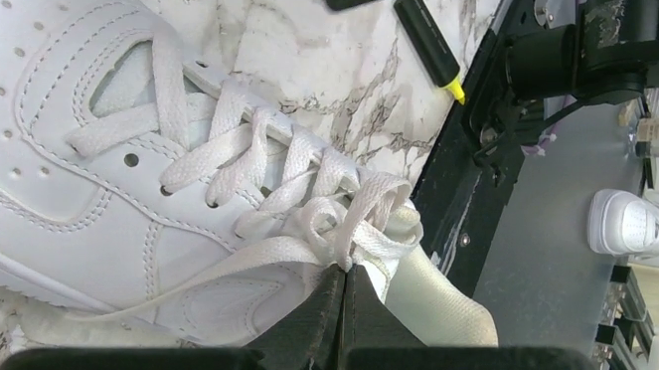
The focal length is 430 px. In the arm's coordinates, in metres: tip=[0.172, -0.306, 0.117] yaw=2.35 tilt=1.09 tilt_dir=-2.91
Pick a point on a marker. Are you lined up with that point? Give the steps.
Marker: at (410, 7)
Where the gripper would land, going straight down: (211, 253)
Offset right in the image ≈ 0.143 m
Offset up in the image ≈ 0.171 m
Image right, in the arm's axes = (cos(yaw), sin(yaw)) = (cos(2.35), sin(2.35)) = (-0.703, 0.711)
Image up, in the arm's axes = (-sin(yaw), cos(yaw)) = (-0.711, -0.703)
Move = offset right * image right + offset up * image up = 0.143 * (-0.703, 0.711) + 0.171 * (-0.711, -0.703) = (-0.222, -0.019) m
Goal = tip + move = (0.172, -0.306) + (-0.222, -0.019) = (-0.050, -0.325) m
Distance to move = sqrt((-0.222)^2 + (-0.019)^2) = 0.223 m
Lined up (within 0.02 m)? 0.223 >= 0.02, so no
